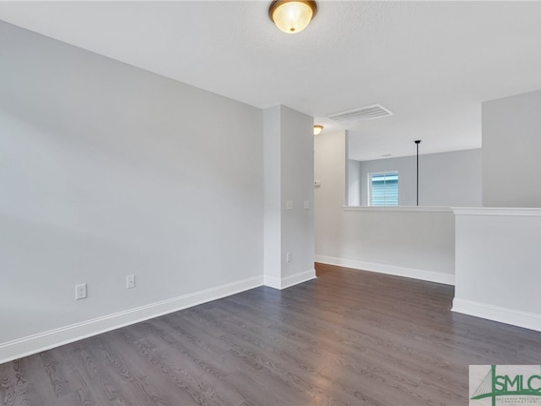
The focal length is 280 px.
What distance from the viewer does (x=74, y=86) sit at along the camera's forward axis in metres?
2.28

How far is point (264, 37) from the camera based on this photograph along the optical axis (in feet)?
7.19

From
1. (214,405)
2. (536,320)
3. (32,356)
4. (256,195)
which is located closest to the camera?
(214,405)

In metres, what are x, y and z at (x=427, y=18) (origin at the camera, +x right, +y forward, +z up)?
(1.09, 2.00, 1.28)

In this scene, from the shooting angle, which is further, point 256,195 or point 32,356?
point 256,195

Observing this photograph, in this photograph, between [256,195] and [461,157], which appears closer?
[256,195]

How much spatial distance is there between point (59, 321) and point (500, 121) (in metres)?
5.02

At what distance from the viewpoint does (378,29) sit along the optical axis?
2106mm

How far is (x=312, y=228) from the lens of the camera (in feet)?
14.2

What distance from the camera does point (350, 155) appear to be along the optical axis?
815cm

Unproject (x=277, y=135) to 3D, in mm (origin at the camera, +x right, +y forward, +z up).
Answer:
(92, 3770, 896)

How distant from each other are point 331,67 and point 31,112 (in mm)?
2530

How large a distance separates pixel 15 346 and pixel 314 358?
217 centimetres

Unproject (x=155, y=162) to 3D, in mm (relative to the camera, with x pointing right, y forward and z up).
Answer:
(-1146, 2780, 404)

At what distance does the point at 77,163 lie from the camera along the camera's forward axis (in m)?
2.28

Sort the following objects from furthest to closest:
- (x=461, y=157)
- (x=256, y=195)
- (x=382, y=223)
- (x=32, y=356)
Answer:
(x=461, y=157) > (x=382, y=223) > (x=256, y=195) > (x=32, y=356)

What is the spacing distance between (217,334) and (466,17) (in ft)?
10.0

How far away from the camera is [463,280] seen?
3042 mm

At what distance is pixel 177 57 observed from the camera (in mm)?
2496

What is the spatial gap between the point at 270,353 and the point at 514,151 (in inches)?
141

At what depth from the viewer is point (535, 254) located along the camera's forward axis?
267 cm

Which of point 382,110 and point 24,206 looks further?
point 382,110

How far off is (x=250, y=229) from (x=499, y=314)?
9.05 ft
